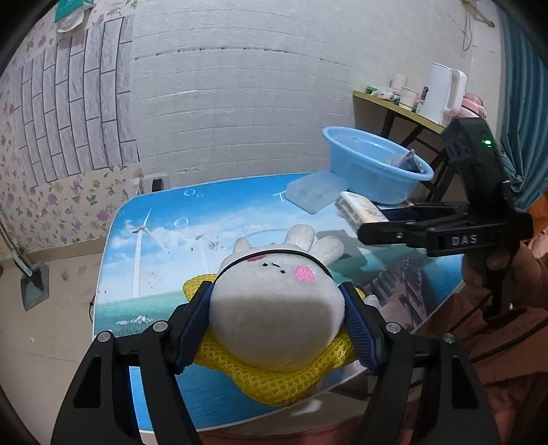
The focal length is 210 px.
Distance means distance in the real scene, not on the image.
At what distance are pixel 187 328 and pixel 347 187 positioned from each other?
1.215 feet

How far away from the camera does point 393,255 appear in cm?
27.1

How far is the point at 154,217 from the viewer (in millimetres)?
282

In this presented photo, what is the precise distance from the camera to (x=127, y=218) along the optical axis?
276 mm

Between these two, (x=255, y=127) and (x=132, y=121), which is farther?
(x=255, y=127)

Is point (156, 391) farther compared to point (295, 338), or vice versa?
point (295, 338)

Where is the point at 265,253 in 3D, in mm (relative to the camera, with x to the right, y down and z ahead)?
(-5, 13, 114)

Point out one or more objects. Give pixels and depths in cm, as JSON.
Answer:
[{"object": "white plush rabbit", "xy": [274, 308], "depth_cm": 8.4}, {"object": "table", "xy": [165, 219], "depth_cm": 28.1}]

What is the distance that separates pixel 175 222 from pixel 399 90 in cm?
104.0

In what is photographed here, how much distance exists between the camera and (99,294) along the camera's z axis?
0.564 feet

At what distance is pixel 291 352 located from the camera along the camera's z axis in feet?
0.26

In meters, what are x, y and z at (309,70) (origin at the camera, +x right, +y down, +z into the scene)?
(0.130, -0.612, 0.630)

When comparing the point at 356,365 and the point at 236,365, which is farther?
the point at 356,365

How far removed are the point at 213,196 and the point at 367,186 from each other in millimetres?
270

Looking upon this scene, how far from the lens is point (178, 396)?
42 mm

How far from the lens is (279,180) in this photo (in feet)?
1.31

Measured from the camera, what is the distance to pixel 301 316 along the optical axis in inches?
3.32

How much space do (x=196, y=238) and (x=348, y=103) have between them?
0.88m
